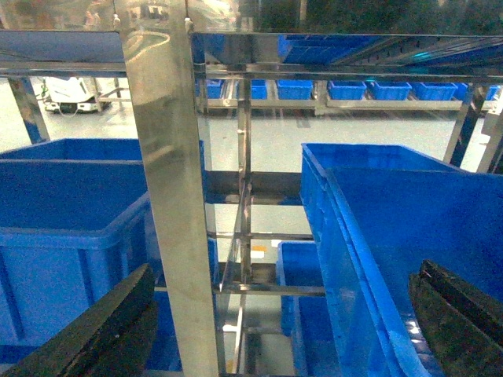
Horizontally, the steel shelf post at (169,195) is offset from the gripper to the left.
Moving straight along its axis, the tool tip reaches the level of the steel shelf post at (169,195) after 0.11 metres.
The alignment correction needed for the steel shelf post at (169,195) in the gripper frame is 0.07 metres left and 0.04 metres down.
